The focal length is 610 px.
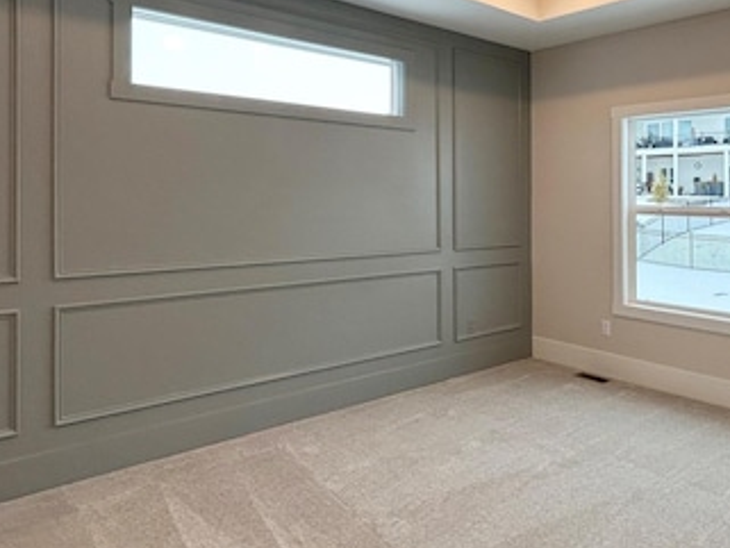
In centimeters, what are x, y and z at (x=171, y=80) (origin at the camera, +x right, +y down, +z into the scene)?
(-100, -106, 340)

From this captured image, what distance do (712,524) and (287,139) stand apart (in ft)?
9.78

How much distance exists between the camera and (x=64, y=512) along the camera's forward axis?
2988 mm

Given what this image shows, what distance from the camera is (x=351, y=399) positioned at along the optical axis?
4.14 metres

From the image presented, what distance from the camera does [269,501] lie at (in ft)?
9.65

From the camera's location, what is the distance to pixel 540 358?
5.07 meters

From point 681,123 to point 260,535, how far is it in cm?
363

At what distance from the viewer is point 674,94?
3.83 metres

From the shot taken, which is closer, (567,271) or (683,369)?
(683,369)

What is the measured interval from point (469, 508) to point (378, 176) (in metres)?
2.25

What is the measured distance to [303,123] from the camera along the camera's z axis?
3.81 metres

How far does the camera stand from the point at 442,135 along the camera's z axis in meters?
4.44

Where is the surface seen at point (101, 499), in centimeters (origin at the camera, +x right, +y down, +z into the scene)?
(-113, 98, 310)

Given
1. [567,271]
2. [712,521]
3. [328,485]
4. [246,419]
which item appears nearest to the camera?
[712,521]

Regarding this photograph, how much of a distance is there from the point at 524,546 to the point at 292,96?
2.78m

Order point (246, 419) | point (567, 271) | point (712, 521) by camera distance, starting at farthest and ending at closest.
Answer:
point (567, 271), point (246, 419), point (712, 521)

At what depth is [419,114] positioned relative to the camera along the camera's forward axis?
4306 mm

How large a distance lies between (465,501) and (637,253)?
99.4 inches

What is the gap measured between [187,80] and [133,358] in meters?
1.49

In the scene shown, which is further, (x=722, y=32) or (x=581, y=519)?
(x=722, y=32)

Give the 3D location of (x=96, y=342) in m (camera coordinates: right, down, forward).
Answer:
(-1.26, 0.31, 3.30)

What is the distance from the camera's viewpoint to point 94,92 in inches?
125

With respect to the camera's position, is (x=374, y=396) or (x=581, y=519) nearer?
(x=581, y=519)
